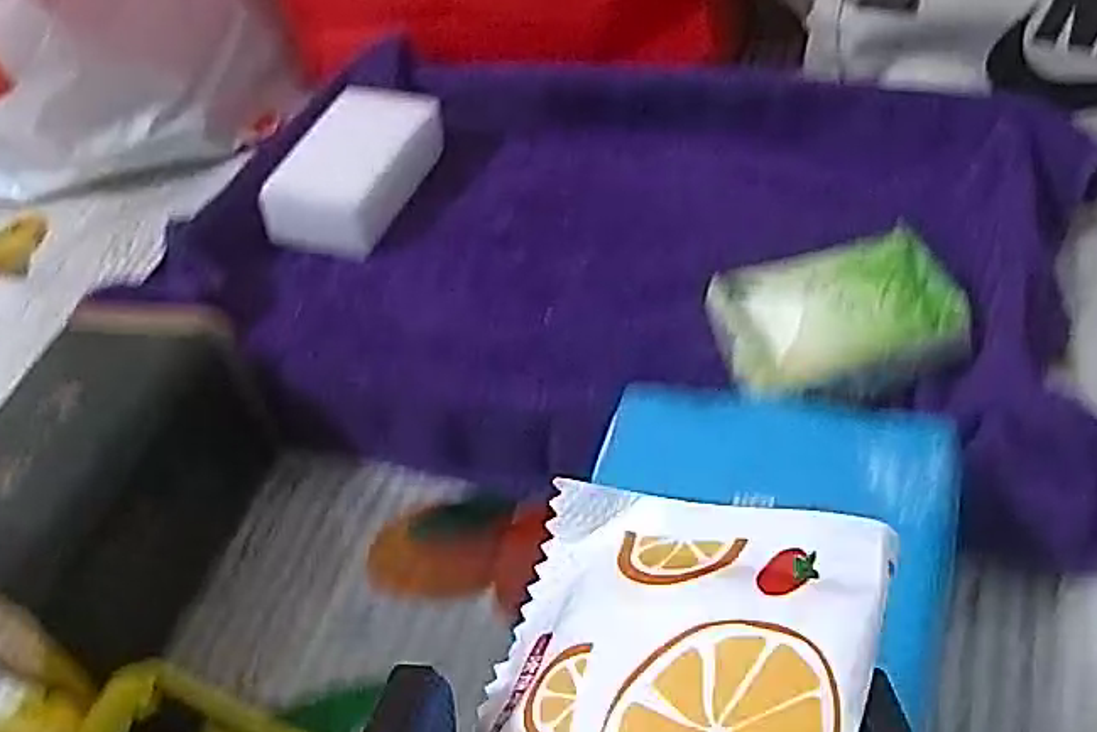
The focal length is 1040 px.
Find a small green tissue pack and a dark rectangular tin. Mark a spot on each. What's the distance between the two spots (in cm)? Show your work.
Small green tissue pack: at (845, 303), depth ≈ 31.7 cm
Dark rectangular tin: at (85, 472), depth ≈ 27.3 cm
Offset in the image plane ≈ 23.1 cm
Depth offset = 31.7 - 27.3 = 4.4 cm
Distance = √(offset in the image plane² + depth offset²) = √(23.1² + 4.4²) = 23.5 cm
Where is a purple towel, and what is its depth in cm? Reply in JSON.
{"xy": [617, 279], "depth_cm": 39.2}
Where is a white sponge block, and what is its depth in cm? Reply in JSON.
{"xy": [350, 156], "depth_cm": 42.6}
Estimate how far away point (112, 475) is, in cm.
27.7
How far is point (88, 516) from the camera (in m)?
0.27
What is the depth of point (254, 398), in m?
0.33
